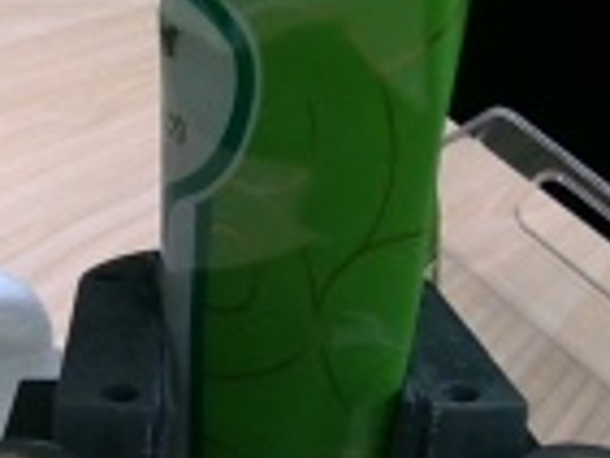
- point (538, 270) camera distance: 516 mm
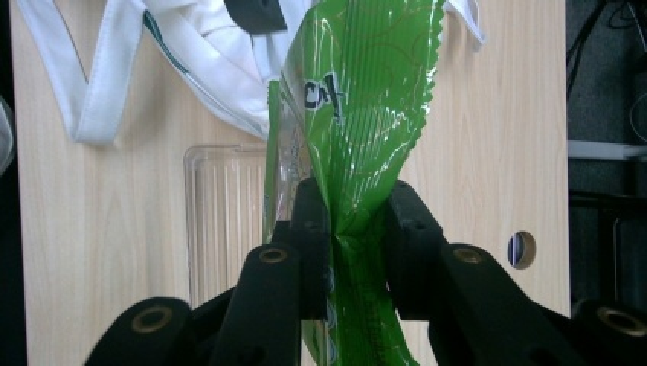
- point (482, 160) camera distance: 398 mm
